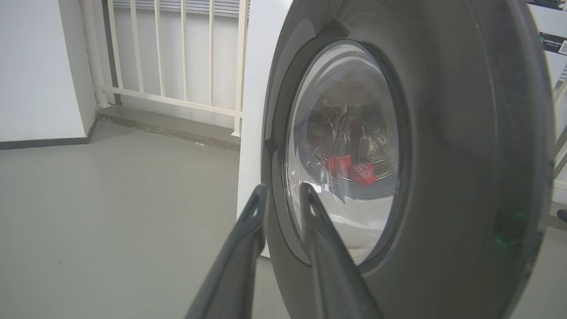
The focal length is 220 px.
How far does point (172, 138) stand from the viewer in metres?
1.444

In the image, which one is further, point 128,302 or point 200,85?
point 200,85

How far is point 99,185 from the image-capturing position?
938mm

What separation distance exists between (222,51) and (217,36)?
7.8 cm

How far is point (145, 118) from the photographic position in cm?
145.0

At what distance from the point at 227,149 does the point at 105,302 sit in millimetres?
993

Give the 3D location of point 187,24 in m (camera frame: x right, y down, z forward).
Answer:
(-0.543, -0.818, 1.162)

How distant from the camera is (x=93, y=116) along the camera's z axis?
4.513 ft

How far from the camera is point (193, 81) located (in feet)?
4.258

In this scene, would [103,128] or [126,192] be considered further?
[103,128]

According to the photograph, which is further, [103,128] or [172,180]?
[103,128]

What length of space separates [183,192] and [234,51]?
2.682 feet

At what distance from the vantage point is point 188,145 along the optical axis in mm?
1409

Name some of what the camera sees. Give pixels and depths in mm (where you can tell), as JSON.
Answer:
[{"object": "wall", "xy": [40, 66]}, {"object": "clothes", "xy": [354, 170]}, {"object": "white railing", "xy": [184, 53], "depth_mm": 1210}, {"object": "door", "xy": [465, 133]}]

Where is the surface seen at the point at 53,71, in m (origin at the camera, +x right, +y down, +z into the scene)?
(-1.261, -0.542, 1.084)

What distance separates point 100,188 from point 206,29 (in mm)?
974

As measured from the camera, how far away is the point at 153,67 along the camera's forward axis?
4.274 feet

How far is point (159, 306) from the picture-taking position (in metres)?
0.545
